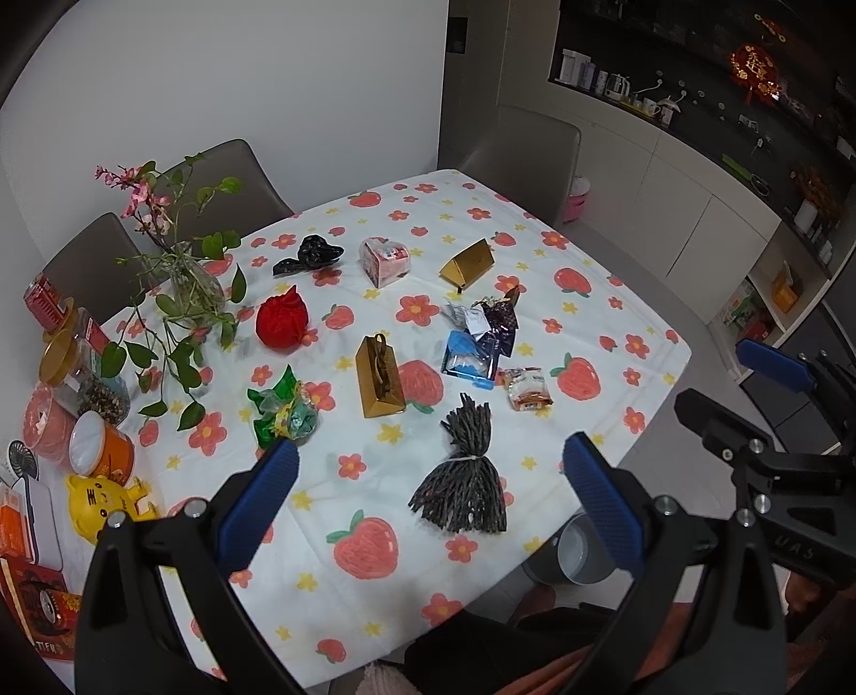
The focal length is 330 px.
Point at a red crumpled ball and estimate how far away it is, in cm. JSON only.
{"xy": [282, 321], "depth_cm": 41.7}
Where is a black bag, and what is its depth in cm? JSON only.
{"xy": [311, 254], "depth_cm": 53.8}
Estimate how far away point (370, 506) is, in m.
0.344
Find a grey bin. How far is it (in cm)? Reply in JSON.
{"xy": [581, 551], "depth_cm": 87.2}
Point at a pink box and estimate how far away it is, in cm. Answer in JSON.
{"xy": [384, 262], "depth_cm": 51.3}
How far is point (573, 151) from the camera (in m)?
0.989
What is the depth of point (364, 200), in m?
0.720
